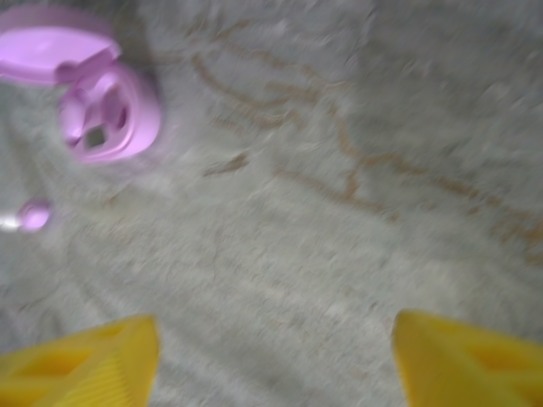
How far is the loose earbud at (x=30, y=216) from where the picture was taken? It's roughly 0.201 m from the lens.
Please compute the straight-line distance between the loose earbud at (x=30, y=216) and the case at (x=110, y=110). Approximately 0.106 m.
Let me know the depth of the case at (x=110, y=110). It's roughly 0.145 m from the lens.
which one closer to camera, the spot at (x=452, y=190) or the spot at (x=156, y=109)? The spot at (x=452, y=190) sits closer.
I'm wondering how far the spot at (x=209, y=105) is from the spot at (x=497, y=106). I get 0.102 m.
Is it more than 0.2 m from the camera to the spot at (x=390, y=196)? no
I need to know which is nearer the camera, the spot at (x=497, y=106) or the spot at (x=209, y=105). I'd say the spot at (x=497, y=106).
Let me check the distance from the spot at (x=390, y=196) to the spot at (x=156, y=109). 0.105 m or so.
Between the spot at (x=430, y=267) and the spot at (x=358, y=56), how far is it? About 0.071 m.
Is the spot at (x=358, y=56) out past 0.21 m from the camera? no
